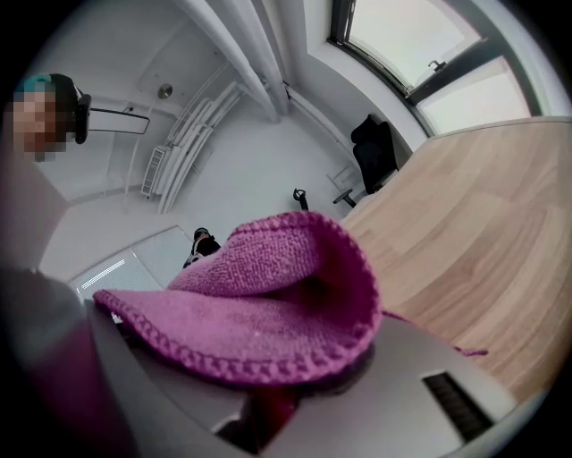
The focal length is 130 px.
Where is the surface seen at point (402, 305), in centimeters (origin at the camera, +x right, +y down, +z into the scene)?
(14.8, 10.1, 13.1)

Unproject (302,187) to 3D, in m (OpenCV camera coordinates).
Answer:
(0.203, -0.637, 2.022)

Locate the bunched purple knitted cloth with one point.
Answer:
[268,305]

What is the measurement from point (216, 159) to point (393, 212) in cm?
266.4

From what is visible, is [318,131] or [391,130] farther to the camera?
[318,131]

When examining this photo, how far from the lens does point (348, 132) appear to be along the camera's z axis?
4.484 feet

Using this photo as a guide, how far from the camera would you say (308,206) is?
209.3cm

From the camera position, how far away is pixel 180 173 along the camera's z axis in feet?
6.097

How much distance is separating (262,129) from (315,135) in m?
0.849

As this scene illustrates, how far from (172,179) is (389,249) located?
112.51 inches

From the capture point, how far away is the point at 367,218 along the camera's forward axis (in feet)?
1.236

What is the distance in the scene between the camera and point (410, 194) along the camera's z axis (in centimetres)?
27.4

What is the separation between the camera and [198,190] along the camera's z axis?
230.9cm

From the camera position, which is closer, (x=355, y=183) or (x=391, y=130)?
(x=391, y=130)

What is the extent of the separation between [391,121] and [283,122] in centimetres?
156.7

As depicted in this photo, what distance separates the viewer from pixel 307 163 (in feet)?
6.229

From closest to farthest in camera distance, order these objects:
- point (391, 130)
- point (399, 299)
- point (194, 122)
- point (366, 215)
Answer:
point (399, 299) → point (366, 215) → point (391, 130) → point (194, 122)

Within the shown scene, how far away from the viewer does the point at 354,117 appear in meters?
1.086
